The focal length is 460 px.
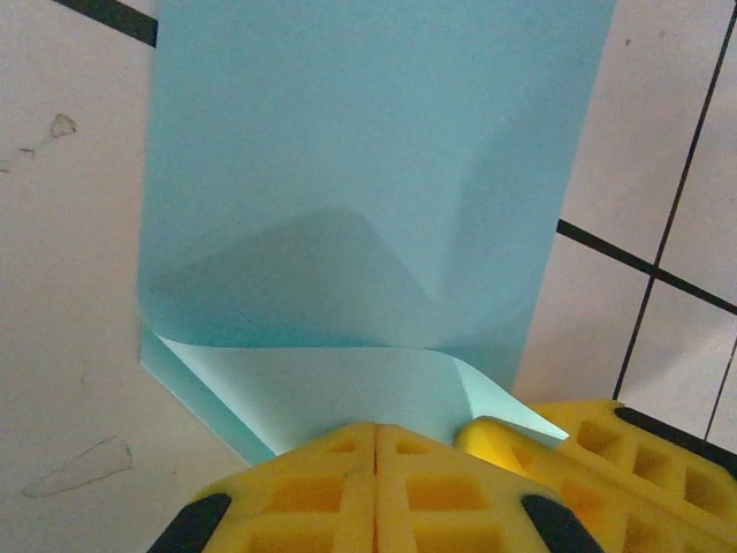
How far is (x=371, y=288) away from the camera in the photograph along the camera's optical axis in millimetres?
100

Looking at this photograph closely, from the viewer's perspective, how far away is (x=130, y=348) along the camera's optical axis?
7.6 centimetres

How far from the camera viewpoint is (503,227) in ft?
0.387

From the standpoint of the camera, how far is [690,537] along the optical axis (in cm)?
9.3

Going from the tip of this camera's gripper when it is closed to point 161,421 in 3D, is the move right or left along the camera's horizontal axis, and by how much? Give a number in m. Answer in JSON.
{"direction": "left", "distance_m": 0.038}

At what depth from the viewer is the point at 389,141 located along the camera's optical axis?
0.095 metres

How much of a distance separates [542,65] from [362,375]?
8.9 centimetres

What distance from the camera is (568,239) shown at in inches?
5.26

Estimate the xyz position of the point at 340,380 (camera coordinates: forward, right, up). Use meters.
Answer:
(0.099, -0.006, -0.022)

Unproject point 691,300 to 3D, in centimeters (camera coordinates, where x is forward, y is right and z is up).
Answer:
(18.5, 13.4, -0.9)

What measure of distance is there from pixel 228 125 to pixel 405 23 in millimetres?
43

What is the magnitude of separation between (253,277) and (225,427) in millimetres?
30

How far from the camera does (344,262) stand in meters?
0.095

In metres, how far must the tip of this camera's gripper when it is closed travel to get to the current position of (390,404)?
0.015

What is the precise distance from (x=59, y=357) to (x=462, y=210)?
3.38 inches

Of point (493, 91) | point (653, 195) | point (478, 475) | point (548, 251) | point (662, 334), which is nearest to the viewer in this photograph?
point (478, 475)

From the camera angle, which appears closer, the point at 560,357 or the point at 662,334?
the point at 560,357

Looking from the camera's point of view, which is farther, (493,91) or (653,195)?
(653,195)

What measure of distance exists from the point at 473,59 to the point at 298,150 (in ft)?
0.158

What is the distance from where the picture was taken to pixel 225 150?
0.256 feet

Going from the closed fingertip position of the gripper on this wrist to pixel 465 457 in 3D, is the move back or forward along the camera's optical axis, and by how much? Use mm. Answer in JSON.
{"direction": "back", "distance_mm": 19}

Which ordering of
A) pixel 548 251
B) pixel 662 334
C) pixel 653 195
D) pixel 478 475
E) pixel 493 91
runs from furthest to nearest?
pixel 662 334, pixel 653 195, pixel 548 251, pixel 493 91, pixel 478 475

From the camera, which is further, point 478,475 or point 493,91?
point 493,91

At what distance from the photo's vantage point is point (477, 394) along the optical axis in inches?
4.65

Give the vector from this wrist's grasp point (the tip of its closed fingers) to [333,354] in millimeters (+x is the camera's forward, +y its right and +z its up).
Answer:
(3, -8, 18)

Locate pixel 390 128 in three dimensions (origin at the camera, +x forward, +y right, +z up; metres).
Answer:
(0.095, 0.005, 0.031)
